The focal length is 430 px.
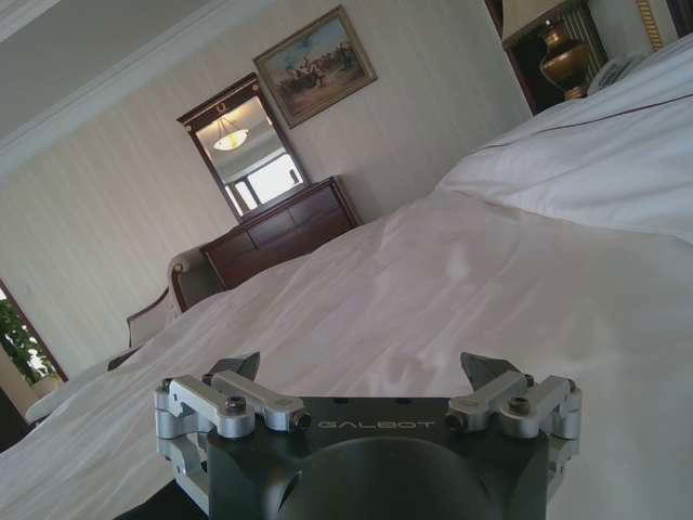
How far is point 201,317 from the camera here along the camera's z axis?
4.589ft

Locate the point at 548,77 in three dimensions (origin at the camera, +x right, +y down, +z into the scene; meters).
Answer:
(1.021, -0.922, 2.059)

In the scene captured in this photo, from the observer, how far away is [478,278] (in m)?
0.47

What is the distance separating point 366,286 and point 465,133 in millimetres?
2994

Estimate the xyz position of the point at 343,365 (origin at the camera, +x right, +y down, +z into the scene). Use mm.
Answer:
(3, 109, 457)

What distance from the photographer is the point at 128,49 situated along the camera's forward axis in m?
3.17

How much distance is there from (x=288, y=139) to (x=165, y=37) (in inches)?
47.46

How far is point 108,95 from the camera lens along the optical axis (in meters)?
3.43

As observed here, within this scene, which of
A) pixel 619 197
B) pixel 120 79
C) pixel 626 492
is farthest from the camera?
pixel 120 79

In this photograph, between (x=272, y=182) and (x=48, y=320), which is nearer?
(x=272, y=182)

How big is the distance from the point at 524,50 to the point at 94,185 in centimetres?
361.0

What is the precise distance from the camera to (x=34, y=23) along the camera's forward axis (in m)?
2.48

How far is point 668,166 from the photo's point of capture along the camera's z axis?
0.36 m

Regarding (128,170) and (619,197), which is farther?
(128,170)

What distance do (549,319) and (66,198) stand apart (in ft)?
13.98

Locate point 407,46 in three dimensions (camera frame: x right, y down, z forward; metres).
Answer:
(0.513, -1.673, 3.213)

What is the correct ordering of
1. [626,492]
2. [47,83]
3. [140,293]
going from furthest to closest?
[140,293] → [47,83] → [626,492]

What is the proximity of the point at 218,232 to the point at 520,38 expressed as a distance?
2629 millimetres

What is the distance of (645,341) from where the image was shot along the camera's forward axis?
0.25 metres

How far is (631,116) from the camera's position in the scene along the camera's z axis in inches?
19.83

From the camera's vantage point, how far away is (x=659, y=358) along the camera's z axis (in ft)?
0.77

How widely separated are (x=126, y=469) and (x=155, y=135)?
355.6 cm

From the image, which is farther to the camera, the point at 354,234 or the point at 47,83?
the point at 47,83
